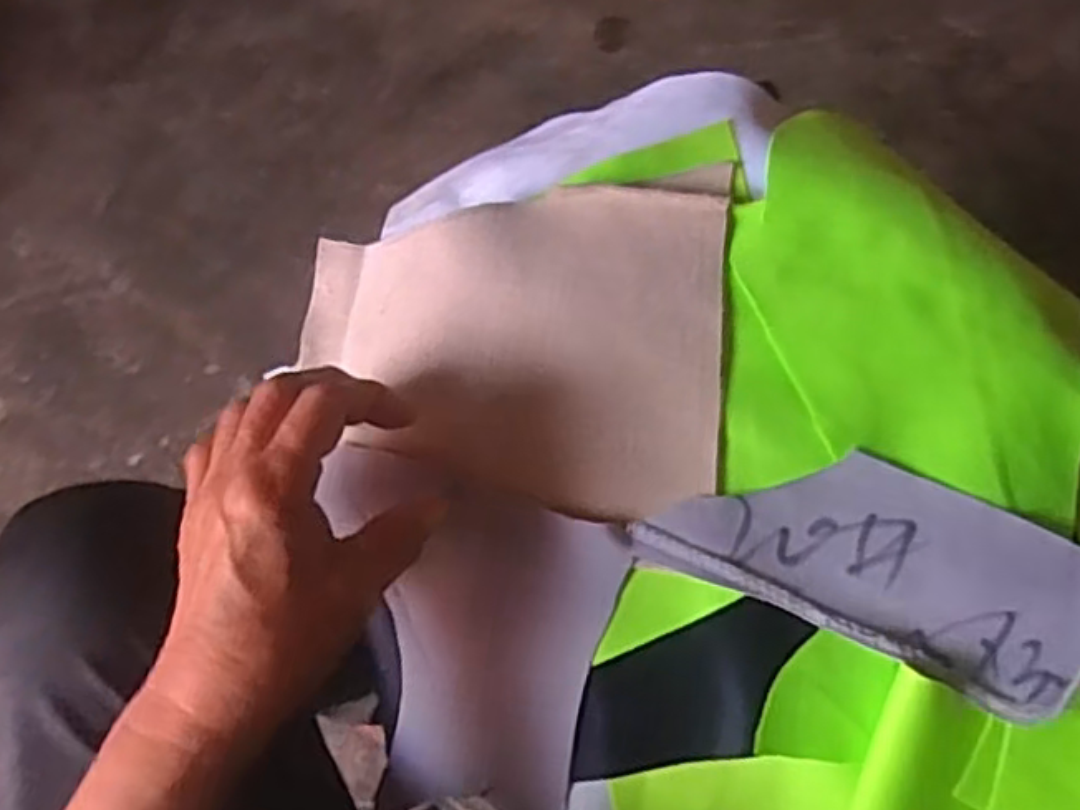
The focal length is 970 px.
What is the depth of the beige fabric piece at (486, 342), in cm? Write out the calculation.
Endpoints: (300, 342), (723, 342)
True size ~ 18.9 cm
Size in the image = 723 - 300 = 423 px
Depth = focal length * true size / size in the image = 970 * 18.9 / 423 = 43.3 cm
